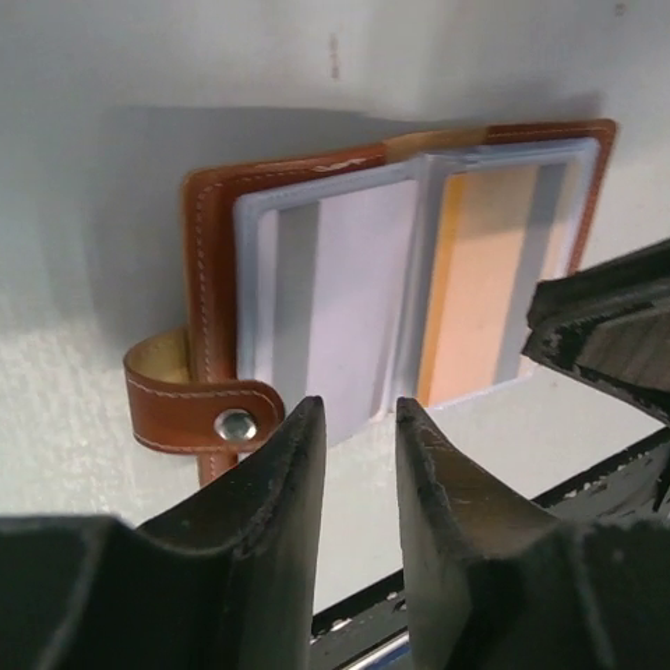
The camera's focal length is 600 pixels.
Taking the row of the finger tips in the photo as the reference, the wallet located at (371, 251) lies above it.
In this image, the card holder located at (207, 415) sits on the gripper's left.
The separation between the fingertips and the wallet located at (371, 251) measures 0.047 m.
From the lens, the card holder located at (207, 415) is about 0.135 m away.
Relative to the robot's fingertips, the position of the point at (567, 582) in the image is lower.
